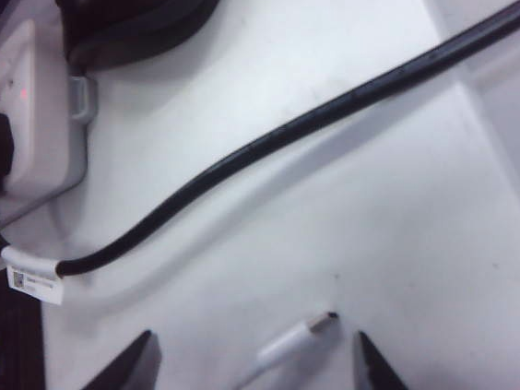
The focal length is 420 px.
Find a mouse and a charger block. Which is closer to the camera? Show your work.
Mouse: pixel (131, 3), depth ≈ 16.6 cm
Charger block: pixel (49, 106), depth ≈ 21.1 cm
Compare the depths: 16.6 < 21.1
Closer: mouse
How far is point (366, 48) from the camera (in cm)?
13.1
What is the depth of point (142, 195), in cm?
18.8
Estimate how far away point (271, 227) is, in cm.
14.0
